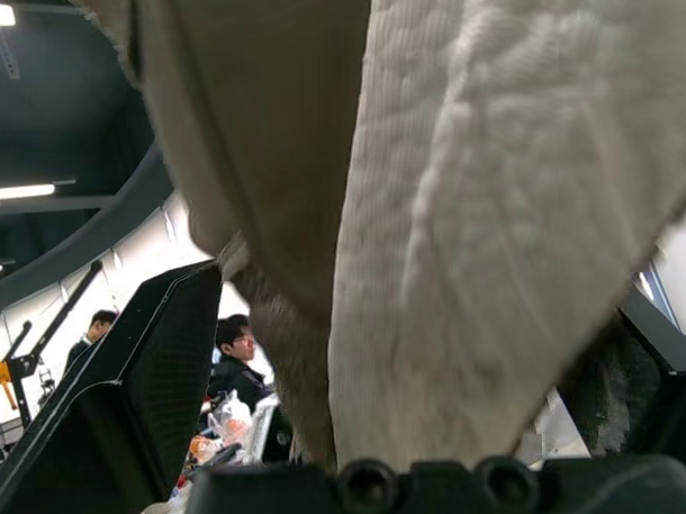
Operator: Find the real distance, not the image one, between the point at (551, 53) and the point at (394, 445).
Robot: 0.074m
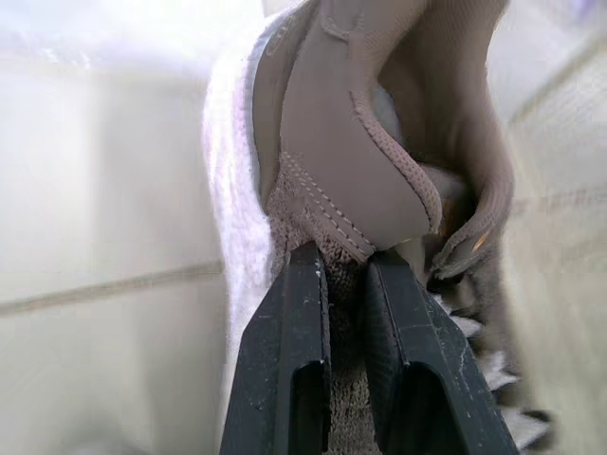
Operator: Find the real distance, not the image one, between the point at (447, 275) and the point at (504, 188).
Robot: 0.029m
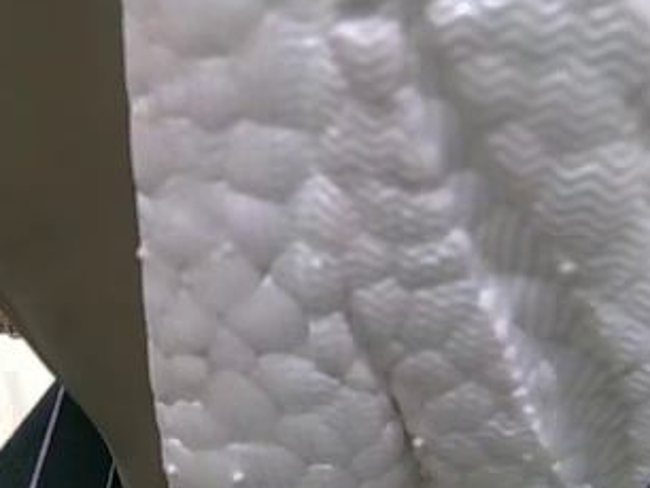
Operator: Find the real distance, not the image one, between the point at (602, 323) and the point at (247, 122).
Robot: 0.033m
